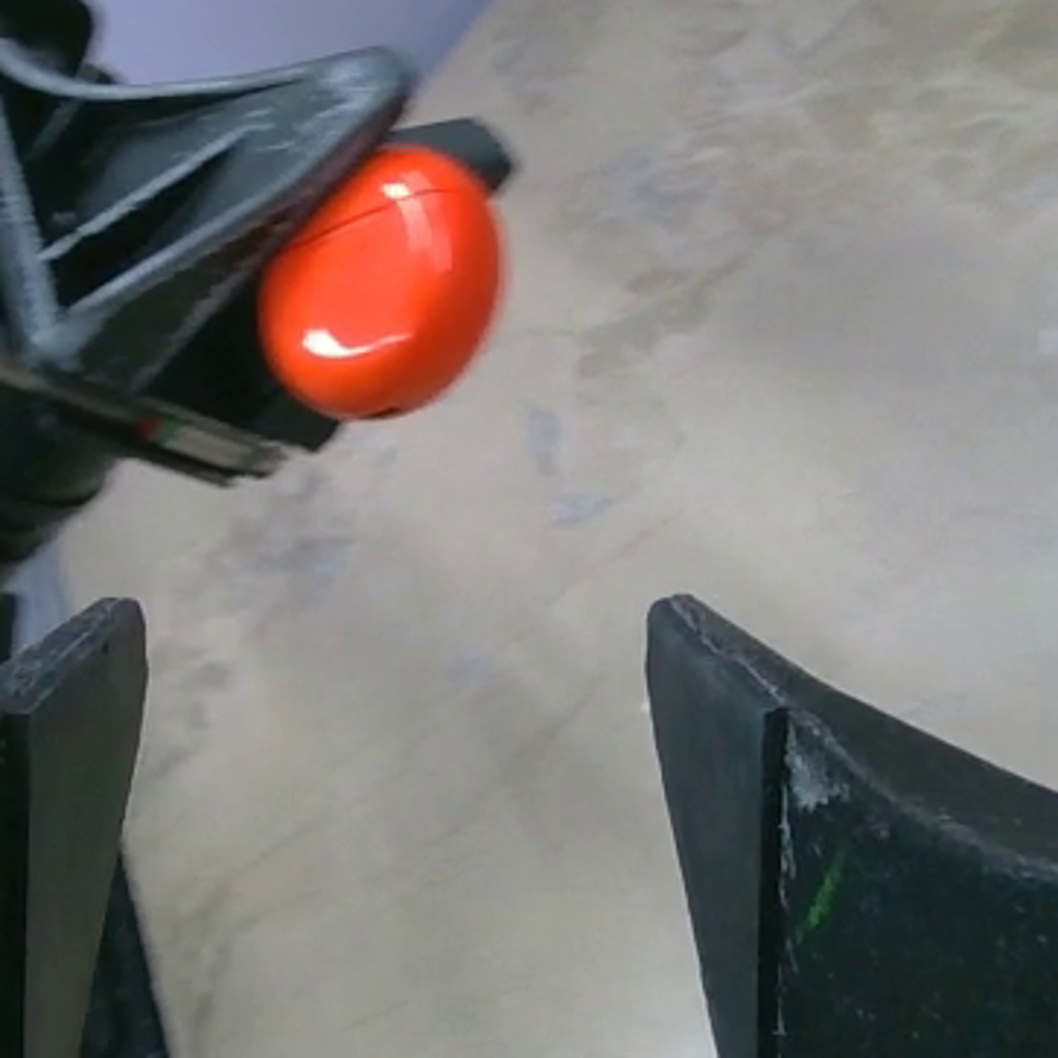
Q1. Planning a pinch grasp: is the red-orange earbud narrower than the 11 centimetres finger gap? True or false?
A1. true

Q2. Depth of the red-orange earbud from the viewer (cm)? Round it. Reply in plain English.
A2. Approximately 19 centimetres.

